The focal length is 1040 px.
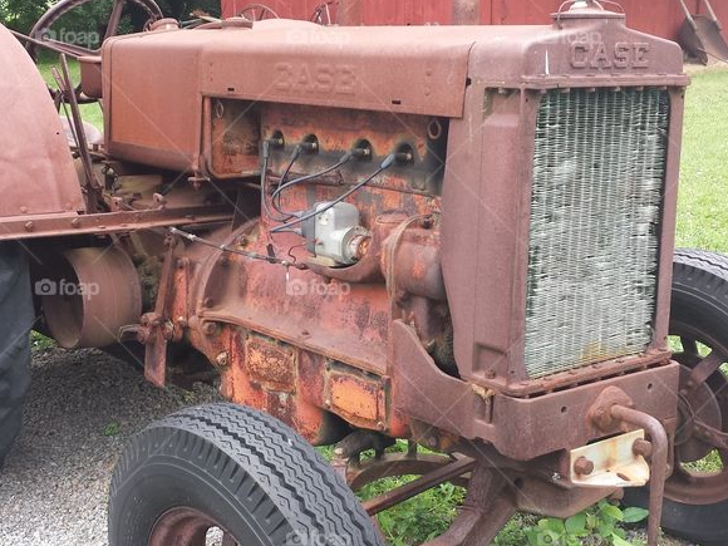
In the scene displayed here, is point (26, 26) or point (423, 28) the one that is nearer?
point (423, 28)

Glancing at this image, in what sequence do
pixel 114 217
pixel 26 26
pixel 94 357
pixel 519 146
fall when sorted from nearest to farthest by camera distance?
pixel 519 146 < pixel 114 217 < pixel 94 357 < pixel 26 26

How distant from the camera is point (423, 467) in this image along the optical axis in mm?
2979

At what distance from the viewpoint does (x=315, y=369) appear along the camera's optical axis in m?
2.79

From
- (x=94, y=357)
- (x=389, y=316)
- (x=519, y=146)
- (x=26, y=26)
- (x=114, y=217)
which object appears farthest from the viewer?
(x=26, y=26)

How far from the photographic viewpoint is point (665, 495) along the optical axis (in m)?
3.26

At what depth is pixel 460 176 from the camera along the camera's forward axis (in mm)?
2303

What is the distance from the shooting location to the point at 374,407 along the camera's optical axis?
261cm

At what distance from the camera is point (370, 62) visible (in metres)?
2.47

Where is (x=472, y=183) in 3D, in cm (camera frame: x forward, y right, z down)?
(228, 23, -19)

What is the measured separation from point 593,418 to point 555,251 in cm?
39

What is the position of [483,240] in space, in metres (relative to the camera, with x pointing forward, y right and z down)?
(2.27, 0.26, -0.07)

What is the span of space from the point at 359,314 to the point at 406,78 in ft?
2.08

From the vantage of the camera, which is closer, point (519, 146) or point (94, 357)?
point (519, 146)

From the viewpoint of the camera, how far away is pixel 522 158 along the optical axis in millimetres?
2191

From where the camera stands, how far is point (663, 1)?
16.4 meters

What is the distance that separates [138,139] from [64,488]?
1.19 meters

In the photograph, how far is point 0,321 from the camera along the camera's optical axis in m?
3.02

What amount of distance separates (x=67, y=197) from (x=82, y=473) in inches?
41.3

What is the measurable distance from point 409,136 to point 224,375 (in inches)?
41.5

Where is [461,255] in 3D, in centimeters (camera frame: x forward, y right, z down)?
(232, 21, -4)

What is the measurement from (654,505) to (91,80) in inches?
97.3
